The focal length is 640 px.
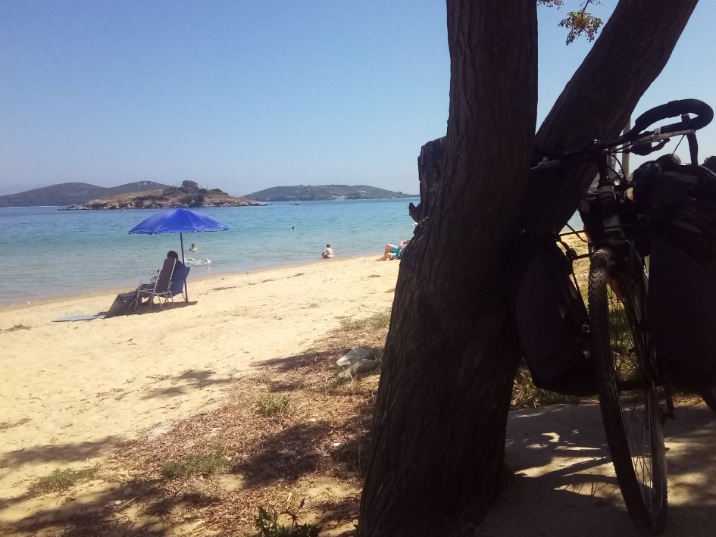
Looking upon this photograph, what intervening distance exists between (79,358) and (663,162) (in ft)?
27.5

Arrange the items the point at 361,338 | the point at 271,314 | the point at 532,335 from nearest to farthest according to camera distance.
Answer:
the point at 532,335 < the point at 361,338 < the point at 271,314

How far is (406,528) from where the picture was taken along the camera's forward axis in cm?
257

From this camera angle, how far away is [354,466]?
3.90m

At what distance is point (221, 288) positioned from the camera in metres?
18.1

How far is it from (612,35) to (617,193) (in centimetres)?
74

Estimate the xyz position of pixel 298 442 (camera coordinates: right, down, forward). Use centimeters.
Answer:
(-42, 123, 450)

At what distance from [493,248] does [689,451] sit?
1.49 m

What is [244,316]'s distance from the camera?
1145cm

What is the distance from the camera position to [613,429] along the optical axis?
2.07 metres

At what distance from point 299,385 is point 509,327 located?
12.9 ft

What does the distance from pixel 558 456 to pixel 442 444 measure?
3.08 ft

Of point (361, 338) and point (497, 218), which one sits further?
point (361, 338)

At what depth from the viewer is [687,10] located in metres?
2.72

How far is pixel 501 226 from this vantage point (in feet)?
8.11

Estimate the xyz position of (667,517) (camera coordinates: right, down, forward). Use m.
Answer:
(1.17, 0.94, 2.38)

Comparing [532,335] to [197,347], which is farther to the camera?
[197,347]

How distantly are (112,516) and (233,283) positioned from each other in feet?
52.1

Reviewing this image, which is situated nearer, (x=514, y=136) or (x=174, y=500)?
(x=514, y=136)

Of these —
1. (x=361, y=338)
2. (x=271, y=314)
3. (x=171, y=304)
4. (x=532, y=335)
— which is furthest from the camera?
(x=171, y=304)

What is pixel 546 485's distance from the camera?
2814mm

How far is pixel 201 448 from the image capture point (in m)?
4.77

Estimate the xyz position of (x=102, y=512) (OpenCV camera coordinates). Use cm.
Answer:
(-155, 148, 388)
